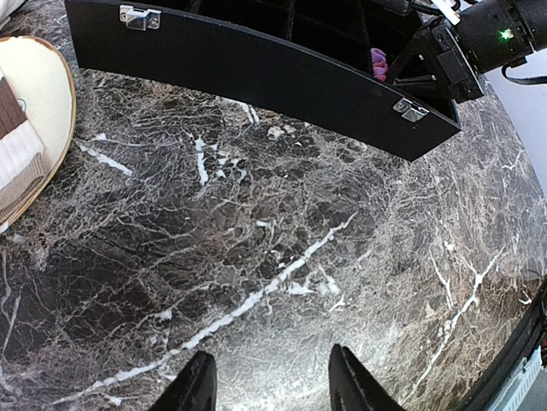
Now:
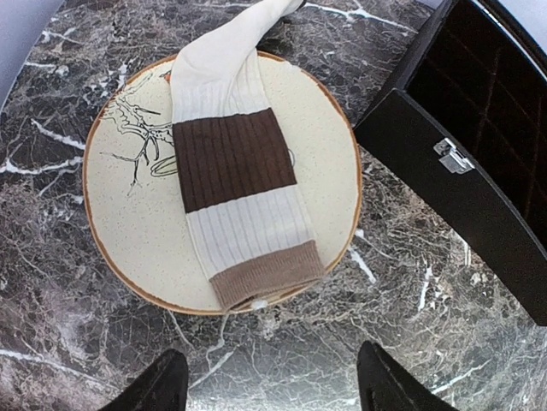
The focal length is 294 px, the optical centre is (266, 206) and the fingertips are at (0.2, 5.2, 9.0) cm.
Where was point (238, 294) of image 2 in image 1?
out of view
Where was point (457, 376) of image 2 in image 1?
[312, 244]
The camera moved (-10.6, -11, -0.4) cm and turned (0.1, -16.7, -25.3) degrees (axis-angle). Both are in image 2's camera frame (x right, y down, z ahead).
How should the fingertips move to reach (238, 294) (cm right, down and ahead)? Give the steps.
Same point in image 1: out of view, so can't triangulate
Depth ~ 17.2 cm
Right of the camera ~ -1.7 cm
Down from the camera ~ 5.3 cm
From the fingertips = (right, down, depth) - fingertips = (-1.7, 5.3, 17.2) - (0.2, 5.2, 9.0) = (-1.9, 0.1, 8.2) cm
Would closing now pinch that exact spot? no
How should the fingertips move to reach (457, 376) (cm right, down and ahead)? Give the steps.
Same point in image 1: (312, 244)
Lens distortion: too large to triangulate
Depth ~ 21.2 cm
Right of the camera ~ 18.7 cm
Down from the camera ~ 16.6 cm
From the fingertips = (right, down, depth) - fingertips = (18.7, 16.6, 21.2) - (0.2, 5.2, 9.0) = (18.5, 11.4, 12.2) cm
Would closing now pinch that exact spot? no
